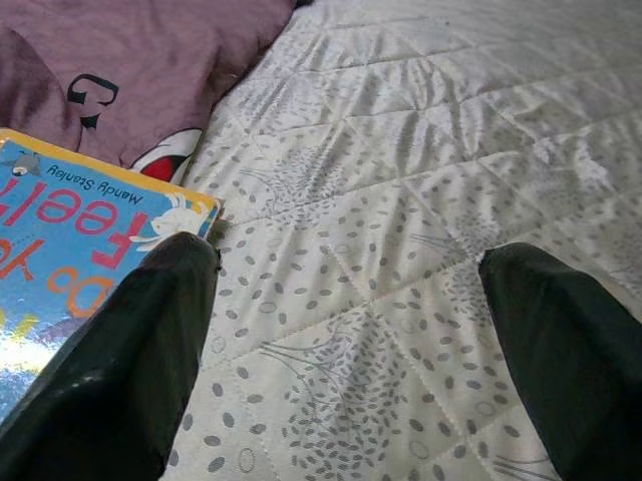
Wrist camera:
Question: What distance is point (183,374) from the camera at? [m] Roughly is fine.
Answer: 0.08 m

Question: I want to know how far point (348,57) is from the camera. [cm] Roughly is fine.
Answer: 51 cm

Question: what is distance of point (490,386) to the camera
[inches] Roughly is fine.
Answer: 10 in

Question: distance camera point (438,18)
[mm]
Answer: 634 mm

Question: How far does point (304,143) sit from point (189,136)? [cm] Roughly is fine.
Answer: 10 cm

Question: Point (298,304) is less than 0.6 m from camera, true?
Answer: yes

